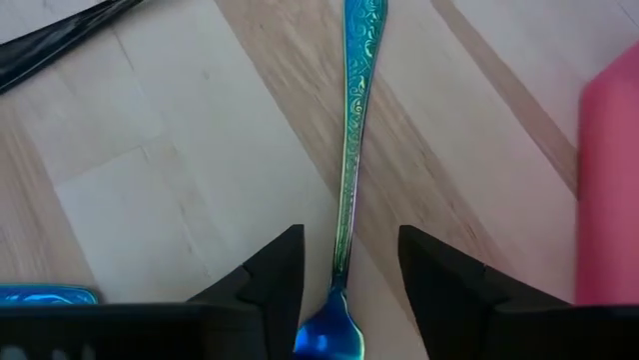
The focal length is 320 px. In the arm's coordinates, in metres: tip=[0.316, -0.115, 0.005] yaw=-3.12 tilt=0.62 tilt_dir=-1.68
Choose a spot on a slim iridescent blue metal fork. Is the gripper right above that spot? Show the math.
Slim iridescent blue metal fork: pixel (329, 339)
Where the gripper would land: (347, 242)
Error right in the picture ≈ -0.007 m
Error up in the picture ≈ -0.033 m
Picture right, in the arm's axes = (cos(yaw), sin(yaw)) = (cos(-3.12), sin(-3.12)) = (-1.000, -0.022)
Picture up, in the arm's axes = (-sin(yaw), cos(yaw)) = (0.022, -1.000)
Move = error right × picture right + error up × picture up = -0.007 × (-1.000, -0.022) + (-0.033) × (0.022, -1.000) = (0.006, 0.033) m
Target = tip + move = (0.316, -0.115) + (0.006, 0.033) = (0.322, -0.082) m
Distance to move = √(0.006² + 0.033²) = 0.034 m
Lined up (within 0.02 m)? 0.034 ≥ 0.02, so no
